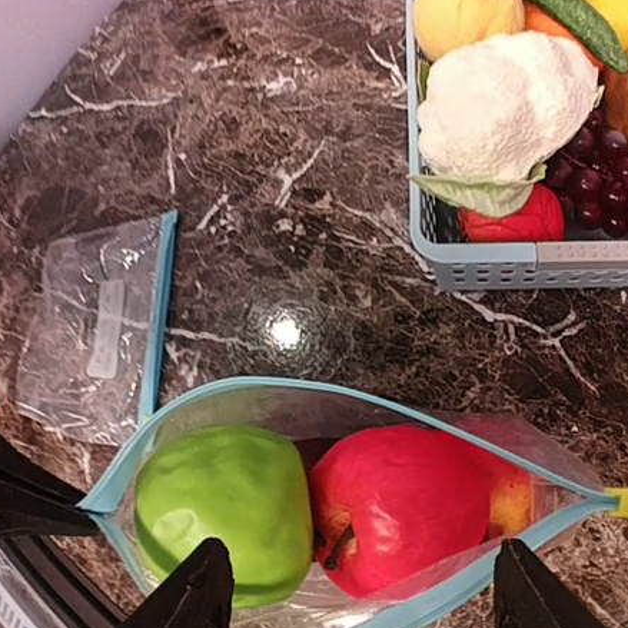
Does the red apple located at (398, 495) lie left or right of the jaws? right
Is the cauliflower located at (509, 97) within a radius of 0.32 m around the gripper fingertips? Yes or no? yes
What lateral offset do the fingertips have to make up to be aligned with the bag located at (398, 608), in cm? 1.1 cm to the right
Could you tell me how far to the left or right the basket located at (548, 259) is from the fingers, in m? 0.093 m to the right
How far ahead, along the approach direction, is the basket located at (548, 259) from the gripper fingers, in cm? 16.1 cm
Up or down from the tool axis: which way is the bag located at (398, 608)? down
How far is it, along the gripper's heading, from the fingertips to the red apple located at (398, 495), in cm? 6.3 cm
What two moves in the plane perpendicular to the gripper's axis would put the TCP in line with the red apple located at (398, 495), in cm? 1.3 cm to the right, then 4.4 cm down
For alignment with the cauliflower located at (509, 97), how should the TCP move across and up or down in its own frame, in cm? 6.9 cm to the right, then 9.1 cm up
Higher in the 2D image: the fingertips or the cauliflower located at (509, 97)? the cauliflower located at (509, 97)
